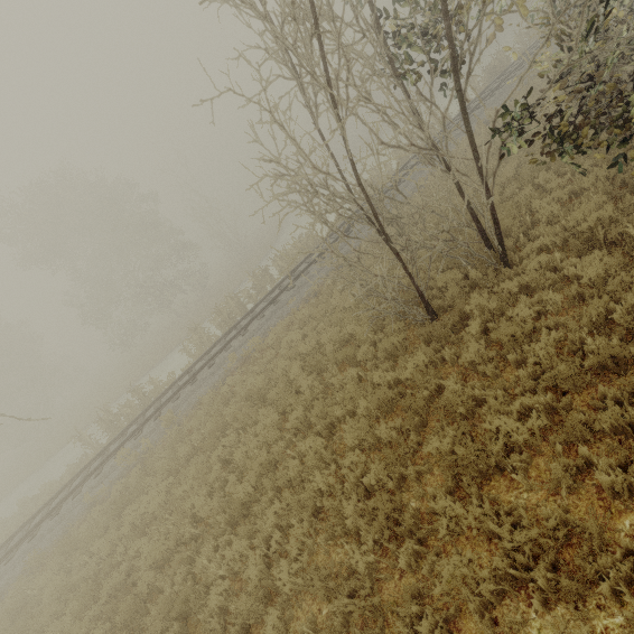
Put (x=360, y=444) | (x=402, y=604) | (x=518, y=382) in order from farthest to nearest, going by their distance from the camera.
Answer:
1. (x=360, y=444)
2. (x=518, y=382)
3. (x=402, y=604)

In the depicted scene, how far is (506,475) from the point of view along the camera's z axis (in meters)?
4.88

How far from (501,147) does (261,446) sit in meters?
8.02

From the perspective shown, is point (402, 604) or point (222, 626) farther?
point (222, 626)

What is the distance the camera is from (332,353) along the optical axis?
9.89 metres

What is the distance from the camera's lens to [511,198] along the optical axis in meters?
10.2

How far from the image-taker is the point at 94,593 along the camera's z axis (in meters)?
8.46

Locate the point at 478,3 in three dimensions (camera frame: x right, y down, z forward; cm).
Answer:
(272, -526, 588)

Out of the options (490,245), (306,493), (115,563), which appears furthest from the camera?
(115,563)

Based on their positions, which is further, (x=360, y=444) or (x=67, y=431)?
(x=67, y=431)

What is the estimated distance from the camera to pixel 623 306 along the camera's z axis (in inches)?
204

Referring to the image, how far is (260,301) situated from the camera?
59.4 feet

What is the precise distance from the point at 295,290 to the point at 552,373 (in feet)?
39.2

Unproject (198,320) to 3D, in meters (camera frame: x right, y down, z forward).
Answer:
(-9.84, 0.32, 30.08)

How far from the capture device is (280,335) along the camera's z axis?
1360cm

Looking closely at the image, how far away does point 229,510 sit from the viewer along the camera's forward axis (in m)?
7.81

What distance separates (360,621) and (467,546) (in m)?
1.73

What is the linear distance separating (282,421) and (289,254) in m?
13.0

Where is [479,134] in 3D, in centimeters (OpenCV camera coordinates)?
(792, -884, 1712)

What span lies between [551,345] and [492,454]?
2223 millimetres

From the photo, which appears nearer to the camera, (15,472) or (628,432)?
(628,432)

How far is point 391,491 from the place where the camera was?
5.89 meters

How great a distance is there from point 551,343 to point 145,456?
13.5m
